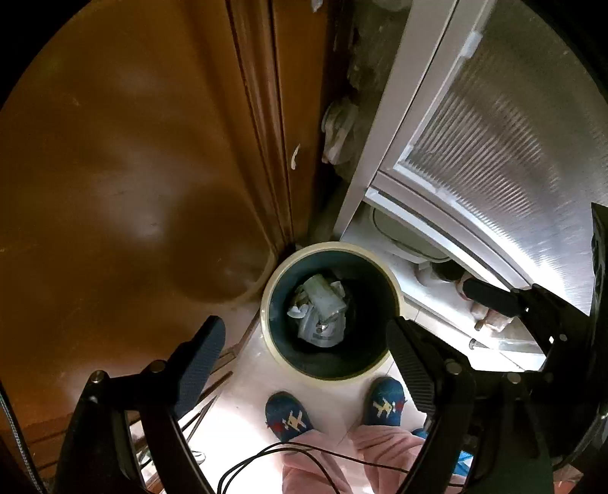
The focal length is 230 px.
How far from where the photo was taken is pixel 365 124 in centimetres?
19.1

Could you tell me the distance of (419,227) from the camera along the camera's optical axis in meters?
0.226

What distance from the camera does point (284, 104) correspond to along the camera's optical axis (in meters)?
0.122

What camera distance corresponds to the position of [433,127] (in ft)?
0.440

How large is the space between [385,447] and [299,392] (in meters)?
0.270

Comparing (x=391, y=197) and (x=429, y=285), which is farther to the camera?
(x=429, y=285)

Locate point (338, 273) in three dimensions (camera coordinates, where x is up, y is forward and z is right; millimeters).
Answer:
(-36, 496, 77)

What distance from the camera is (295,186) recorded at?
238mm

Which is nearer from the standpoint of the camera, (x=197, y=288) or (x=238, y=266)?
(x=197, y=288)

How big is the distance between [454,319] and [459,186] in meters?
0.456

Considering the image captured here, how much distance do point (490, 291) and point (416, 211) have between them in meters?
0.120

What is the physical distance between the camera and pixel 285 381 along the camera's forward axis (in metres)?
0.550

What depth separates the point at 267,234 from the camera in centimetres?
25.6

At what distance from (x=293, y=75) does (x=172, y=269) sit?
0.439 feet

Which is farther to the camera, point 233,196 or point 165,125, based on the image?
point 233,196

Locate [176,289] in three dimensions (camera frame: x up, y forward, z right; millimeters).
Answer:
(-21, 135, -82)

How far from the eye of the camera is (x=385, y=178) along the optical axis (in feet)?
0.669

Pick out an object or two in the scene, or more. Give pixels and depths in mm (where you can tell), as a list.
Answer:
- black cable [304, 452]
- brown wooden cabinet door [133, 171]: 61 mm
